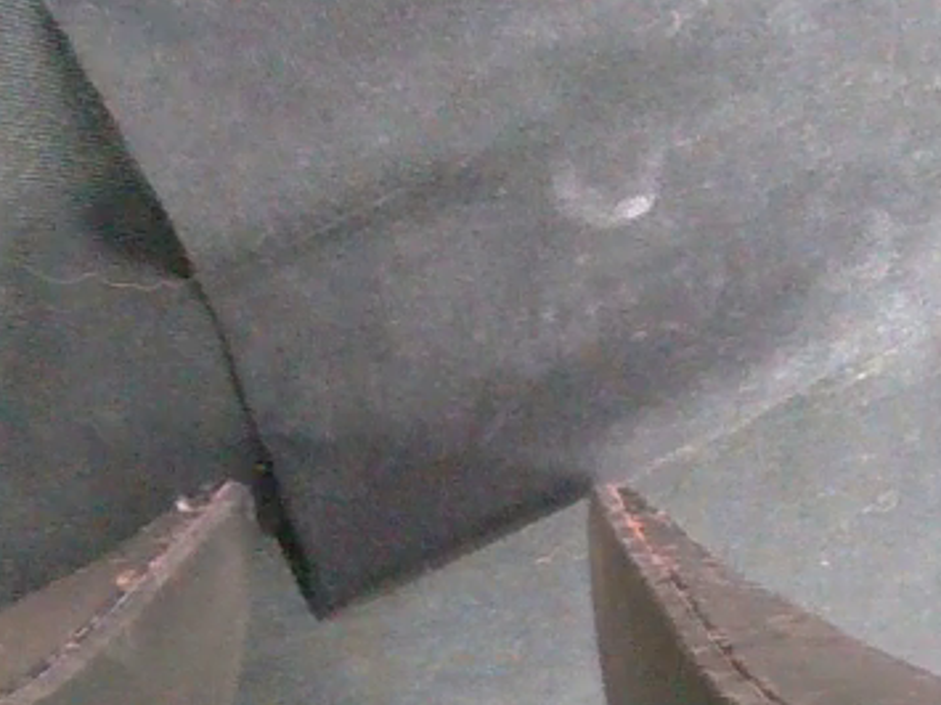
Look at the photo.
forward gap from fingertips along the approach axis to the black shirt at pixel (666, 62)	2.1in.
